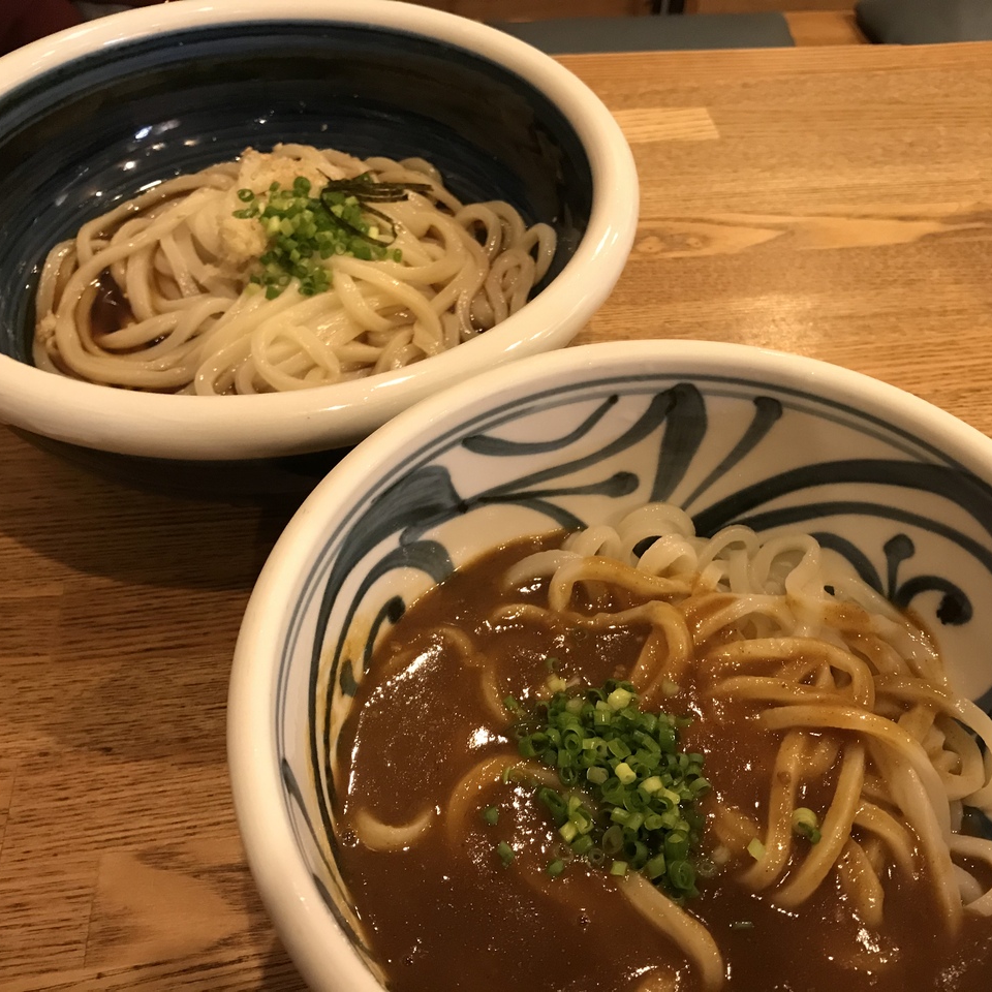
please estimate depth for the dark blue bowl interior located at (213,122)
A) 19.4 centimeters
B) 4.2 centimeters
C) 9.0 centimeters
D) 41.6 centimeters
D) 41.6 centimeters
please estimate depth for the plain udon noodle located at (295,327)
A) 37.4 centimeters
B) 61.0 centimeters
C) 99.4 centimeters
A) 37.4 centimeters
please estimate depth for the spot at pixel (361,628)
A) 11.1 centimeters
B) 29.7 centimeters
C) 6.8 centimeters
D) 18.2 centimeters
B) 29.7 centimeters
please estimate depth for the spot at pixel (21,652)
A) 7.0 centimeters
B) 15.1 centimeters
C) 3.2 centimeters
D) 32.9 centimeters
D) 32.9 centimeters
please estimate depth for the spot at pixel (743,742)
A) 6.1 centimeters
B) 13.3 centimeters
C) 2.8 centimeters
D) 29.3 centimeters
D) 29.3 centimeters
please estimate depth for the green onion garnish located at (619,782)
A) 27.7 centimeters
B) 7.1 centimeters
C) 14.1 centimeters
A) 27.7 centimeters
